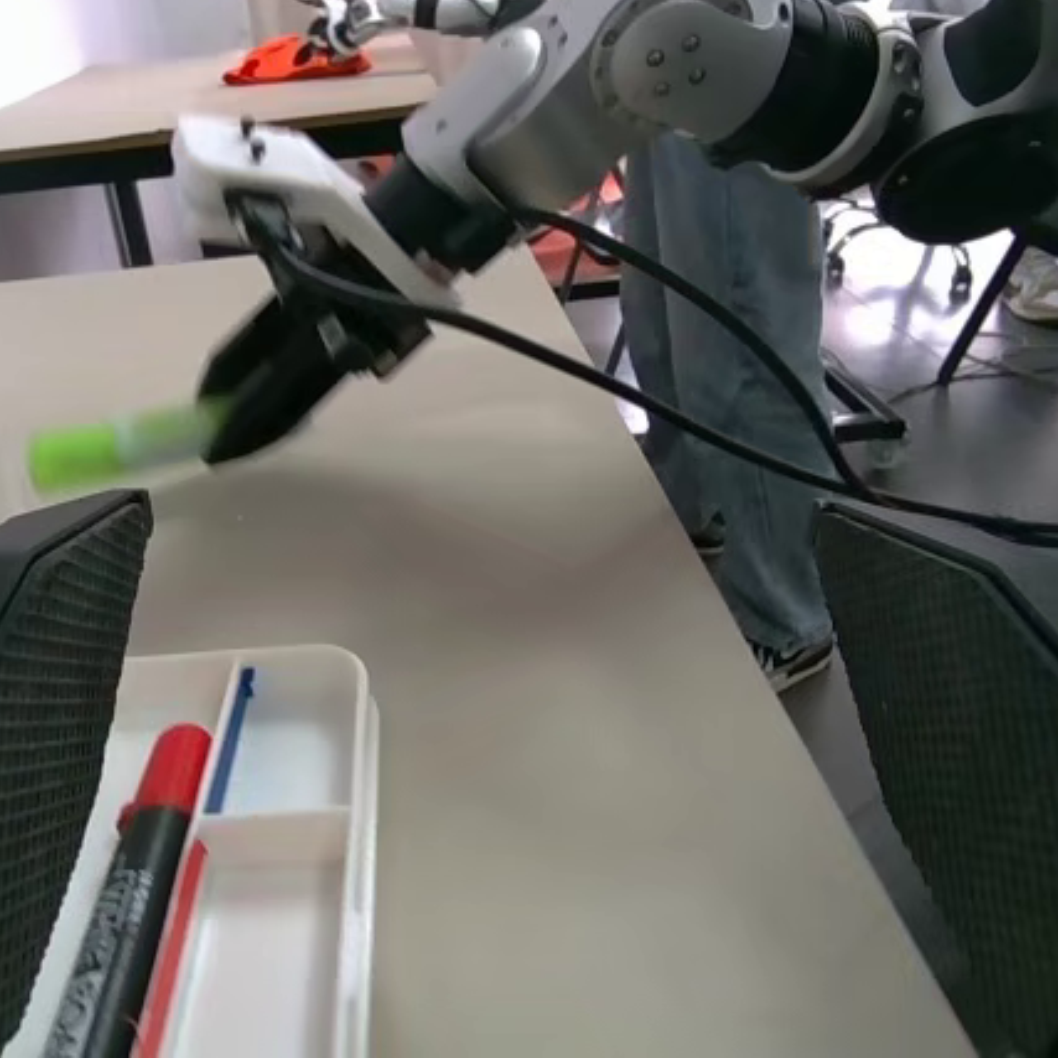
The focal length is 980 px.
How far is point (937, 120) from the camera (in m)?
0.337
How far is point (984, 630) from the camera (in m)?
0.073
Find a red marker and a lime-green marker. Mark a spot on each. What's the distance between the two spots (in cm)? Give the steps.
Red marker: at (105, 989), depth ≈ 19.4 cm
Lime-green marker: at (73, 457), depth ≈ 38.8 cm
Difference in the image plane ≈ 13.1 cm
Depth difference = 38.8 − 19.4 = 19.4 cm
Straight-line distance = √(difference in the image plane² + depth difference²) = √(13.1² + 19.4²) = 23.4 cm
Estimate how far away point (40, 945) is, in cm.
7.5
